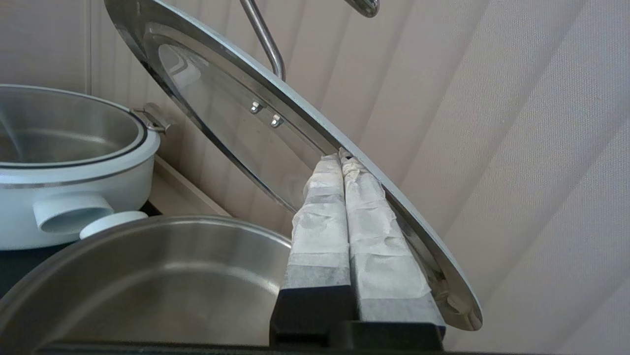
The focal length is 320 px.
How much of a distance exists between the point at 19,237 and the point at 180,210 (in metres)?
0.223

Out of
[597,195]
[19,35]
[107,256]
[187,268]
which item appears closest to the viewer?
[597,195]

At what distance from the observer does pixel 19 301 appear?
0.260 meters

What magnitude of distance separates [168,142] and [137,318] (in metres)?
0.428

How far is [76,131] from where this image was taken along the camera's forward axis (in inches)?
23.83

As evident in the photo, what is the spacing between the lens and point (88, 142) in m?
0.606

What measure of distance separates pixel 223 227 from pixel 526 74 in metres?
0.388

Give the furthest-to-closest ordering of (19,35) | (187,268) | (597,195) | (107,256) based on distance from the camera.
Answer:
(19,35) > (187,268) > (107,256) > (597,195)

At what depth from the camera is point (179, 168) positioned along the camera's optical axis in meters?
0.687

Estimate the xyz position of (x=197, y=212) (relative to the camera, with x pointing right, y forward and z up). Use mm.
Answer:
(-221, 594, -65)

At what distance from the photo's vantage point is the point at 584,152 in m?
0.294

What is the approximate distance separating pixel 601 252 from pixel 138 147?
0.608 meters

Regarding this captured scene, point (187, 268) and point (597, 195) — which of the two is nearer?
point (597, 195)

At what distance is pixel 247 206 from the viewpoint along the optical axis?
585 mm

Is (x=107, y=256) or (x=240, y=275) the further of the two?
(x=240, y=275)

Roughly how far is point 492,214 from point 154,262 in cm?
40.6

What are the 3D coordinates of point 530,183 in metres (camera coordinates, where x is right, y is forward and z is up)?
(0.221, 0.324, -0.006)

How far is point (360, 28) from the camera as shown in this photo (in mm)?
399

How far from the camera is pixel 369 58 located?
0.399 m

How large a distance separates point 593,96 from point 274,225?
0.448 meters

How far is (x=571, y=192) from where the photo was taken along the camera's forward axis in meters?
0.305

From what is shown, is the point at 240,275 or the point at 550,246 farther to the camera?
the point at 240,275

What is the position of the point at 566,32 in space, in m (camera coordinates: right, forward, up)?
(0.228, 0.286, 0.132)
